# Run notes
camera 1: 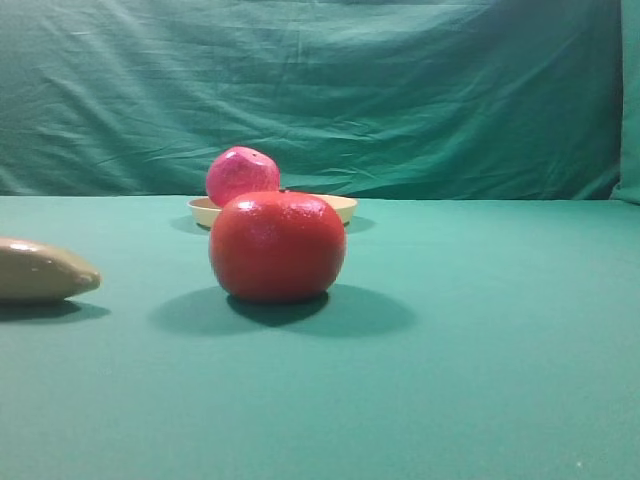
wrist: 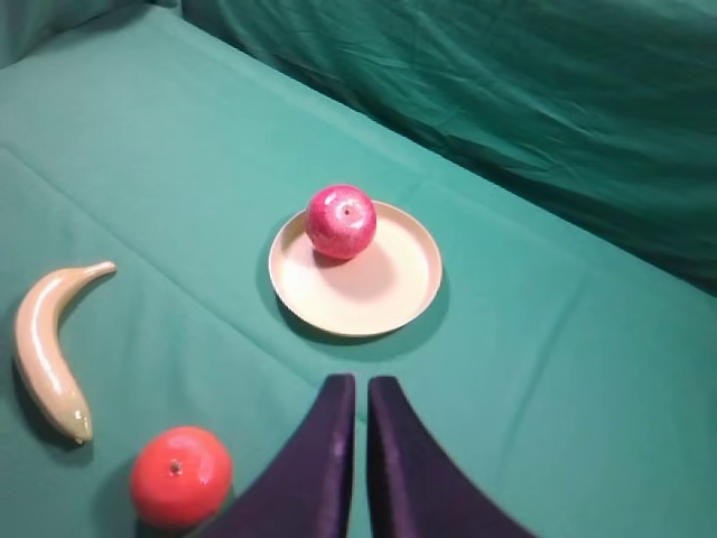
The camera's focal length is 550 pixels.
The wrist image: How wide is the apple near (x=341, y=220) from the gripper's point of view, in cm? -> 7.0 cm
